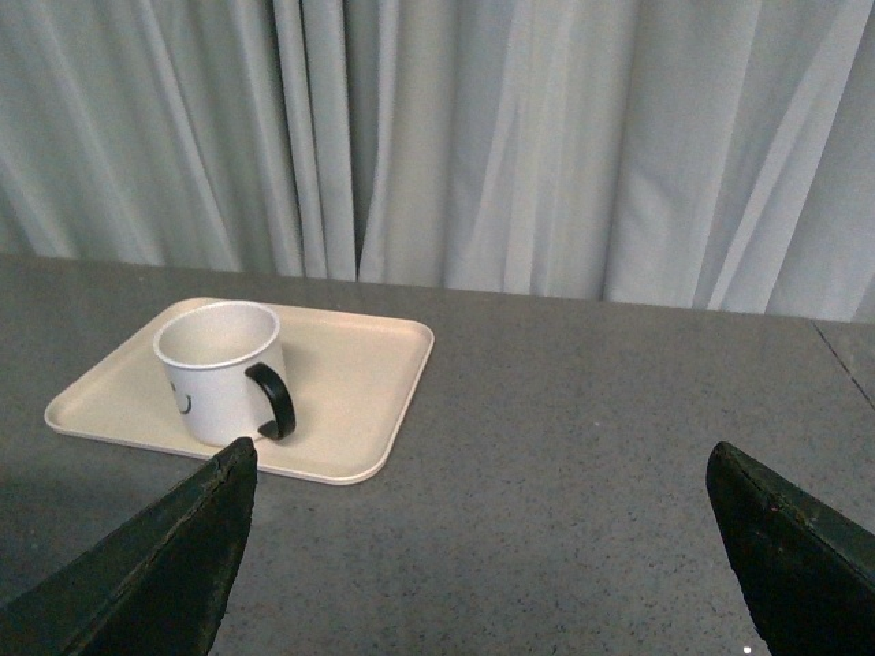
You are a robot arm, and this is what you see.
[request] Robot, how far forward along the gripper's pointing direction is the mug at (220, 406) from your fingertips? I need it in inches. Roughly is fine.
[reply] The mug at (220, 406) is 10 in ahead.
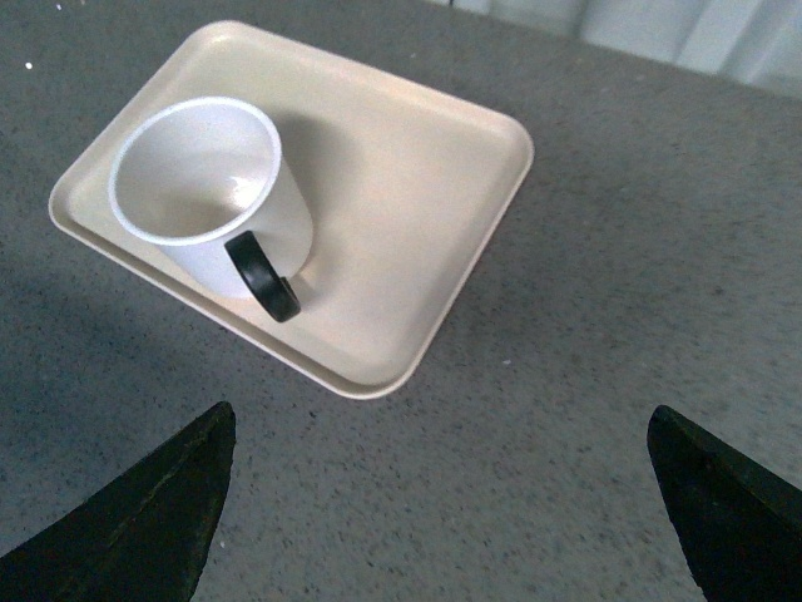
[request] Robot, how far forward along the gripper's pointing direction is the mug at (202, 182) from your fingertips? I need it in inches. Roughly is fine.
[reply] The mug at (202, 182) is 10 in ahead.
